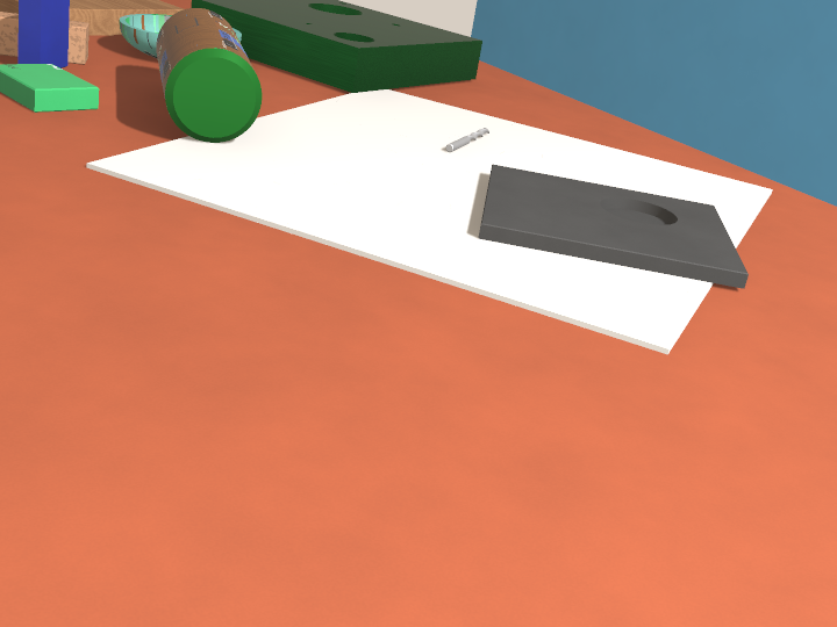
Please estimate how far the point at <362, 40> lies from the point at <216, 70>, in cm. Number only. 26
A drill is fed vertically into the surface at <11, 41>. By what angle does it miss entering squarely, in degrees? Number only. 90
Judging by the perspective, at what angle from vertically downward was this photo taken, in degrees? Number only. 67
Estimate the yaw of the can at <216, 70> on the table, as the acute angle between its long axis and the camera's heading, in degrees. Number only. 19
